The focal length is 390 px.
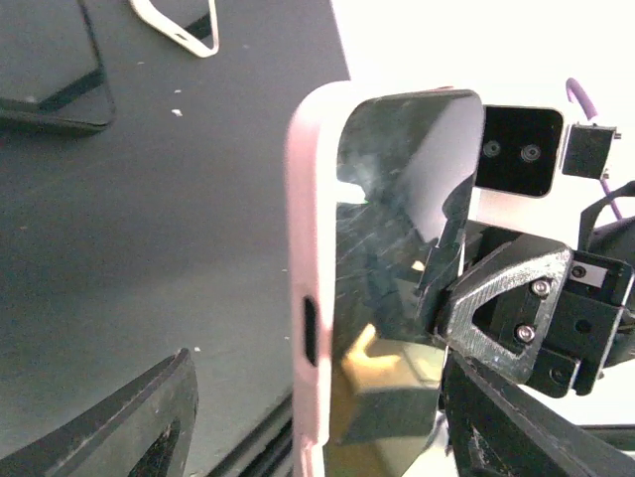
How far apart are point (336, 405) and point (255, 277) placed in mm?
218

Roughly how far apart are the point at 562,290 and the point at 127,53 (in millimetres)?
276

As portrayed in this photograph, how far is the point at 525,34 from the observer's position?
0.667 meters

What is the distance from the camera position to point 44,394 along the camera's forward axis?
0.159m

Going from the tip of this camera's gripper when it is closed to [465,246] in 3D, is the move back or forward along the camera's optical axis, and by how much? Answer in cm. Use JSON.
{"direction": "forward", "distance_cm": 7.6}

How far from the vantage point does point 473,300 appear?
0.134 metres

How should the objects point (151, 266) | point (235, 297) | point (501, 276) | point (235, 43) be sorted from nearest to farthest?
point (501, 276) < point (151, 266) < point (235, 297) < point (235, 43)

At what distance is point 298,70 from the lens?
49.2cm

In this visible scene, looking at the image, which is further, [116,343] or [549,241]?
[116,343]

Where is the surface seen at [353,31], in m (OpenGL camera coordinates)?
(0.071, 0.424, -0.781)

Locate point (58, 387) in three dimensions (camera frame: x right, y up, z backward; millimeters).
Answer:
(-111, -62, -164)

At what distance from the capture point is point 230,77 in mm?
342

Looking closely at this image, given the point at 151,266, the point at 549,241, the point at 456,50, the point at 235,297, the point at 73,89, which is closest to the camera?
the point at 549,241

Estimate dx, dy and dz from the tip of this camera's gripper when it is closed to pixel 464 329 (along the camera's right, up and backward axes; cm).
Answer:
(5.0, 0.3, -3.9)

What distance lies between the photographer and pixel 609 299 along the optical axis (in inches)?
6.77

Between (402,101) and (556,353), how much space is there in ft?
0.487

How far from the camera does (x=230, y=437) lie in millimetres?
251

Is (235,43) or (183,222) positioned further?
(235,43)

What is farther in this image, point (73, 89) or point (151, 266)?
point (151, 266)

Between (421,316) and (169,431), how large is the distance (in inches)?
3.17

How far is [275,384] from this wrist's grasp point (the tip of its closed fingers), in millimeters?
229

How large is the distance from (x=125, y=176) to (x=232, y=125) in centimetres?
13.2

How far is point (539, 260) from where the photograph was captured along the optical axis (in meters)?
0.153

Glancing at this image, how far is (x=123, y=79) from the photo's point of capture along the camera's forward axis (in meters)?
0.231

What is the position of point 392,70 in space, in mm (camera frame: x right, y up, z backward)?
(145, 336, -759)

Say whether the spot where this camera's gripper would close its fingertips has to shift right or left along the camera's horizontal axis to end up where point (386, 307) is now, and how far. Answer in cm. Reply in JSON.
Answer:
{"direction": "right", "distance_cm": 1.9}

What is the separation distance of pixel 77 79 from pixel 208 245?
122 mm
